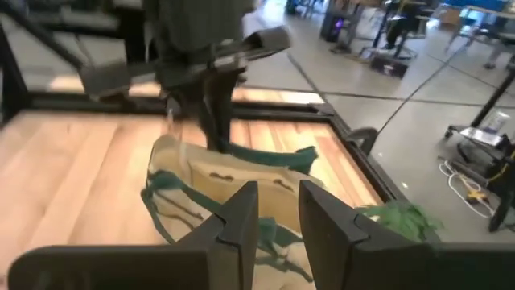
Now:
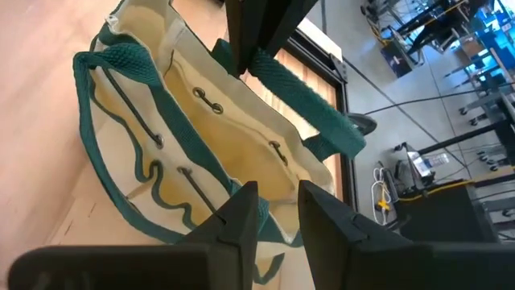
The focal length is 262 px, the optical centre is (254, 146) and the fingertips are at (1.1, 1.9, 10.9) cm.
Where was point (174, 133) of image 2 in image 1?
[206, 208]
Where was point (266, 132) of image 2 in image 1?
[267, 176]
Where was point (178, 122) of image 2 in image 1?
[206, 201]
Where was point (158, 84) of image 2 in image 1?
[185, 186]
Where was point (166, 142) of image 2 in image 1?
[204, 215]
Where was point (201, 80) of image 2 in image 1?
[211, 167]
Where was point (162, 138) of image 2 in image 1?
[201, 214]
